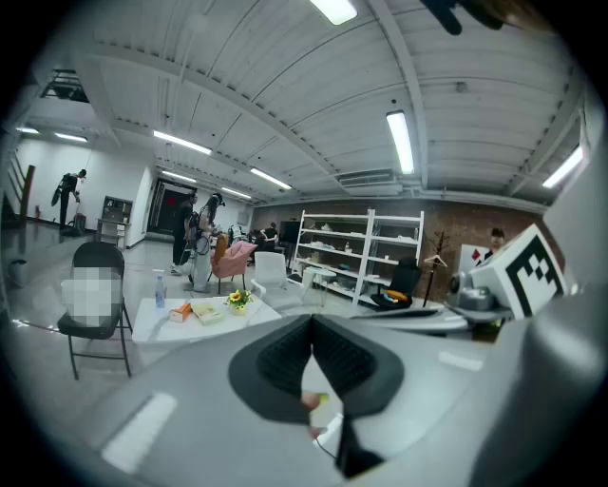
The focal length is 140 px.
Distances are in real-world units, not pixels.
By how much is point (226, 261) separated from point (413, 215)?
3.877m

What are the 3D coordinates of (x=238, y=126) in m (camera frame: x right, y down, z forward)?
(-1.268, -2.116, 2.046)

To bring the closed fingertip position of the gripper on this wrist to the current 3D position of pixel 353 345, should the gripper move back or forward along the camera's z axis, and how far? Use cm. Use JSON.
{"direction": "back", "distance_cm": 4.7}

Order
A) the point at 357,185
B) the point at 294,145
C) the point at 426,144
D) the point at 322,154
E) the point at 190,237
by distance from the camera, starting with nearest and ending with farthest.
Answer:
1. the point at 426,144
2. the point at 190,237
3. the point at 294,145
4. the point at 322,154
5. the point at 357,185

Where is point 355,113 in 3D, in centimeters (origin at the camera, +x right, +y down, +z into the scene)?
(65.1, -176.9, 151.5)

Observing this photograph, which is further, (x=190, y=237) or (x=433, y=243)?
(x=433, y=243)

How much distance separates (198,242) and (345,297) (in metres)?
3.071

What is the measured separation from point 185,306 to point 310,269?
69.52 inches

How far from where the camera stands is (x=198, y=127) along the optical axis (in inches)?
76.36

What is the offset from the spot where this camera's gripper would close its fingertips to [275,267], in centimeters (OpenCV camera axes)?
(-41.5, 26.7, 165.6)

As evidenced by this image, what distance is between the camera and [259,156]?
10.004ft

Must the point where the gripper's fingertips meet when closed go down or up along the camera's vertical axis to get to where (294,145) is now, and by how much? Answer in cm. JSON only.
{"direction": "up", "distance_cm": 173.5}

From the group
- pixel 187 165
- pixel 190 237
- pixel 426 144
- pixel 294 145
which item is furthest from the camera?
pixel 187 165

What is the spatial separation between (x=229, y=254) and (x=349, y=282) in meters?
2.751

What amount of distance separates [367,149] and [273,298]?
278.8cm

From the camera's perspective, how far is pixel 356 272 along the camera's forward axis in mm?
3108

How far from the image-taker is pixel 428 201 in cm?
259.4

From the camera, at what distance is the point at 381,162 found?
243.2cm

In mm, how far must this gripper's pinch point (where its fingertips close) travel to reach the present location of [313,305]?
2534

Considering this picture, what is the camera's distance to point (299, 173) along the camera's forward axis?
12.016ft

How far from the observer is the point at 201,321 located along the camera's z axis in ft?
2.313

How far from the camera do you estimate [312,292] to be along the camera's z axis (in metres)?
3.107

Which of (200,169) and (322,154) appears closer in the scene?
(322,154)

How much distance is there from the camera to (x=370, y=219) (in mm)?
2795

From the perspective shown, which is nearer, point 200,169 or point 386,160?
point 386,160

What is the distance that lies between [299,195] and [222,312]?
4.832 metres

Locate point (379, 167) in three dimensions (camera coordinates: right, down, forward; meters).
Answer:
(1.487, -1.559, 2.613)
